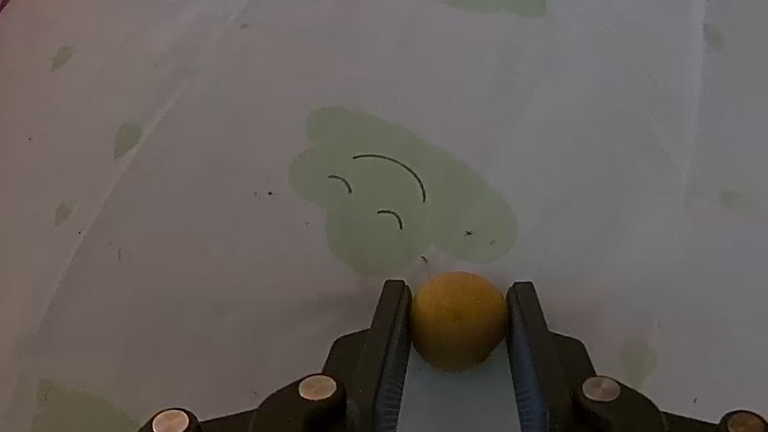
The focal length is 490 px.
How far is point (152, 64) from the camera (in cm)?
15.0
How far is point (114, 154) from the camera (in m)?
0.133
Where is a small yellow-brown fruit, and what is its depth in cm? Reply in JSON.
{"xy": [457, 312], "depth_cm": 10.7}
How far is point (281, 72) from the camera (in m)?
0.152
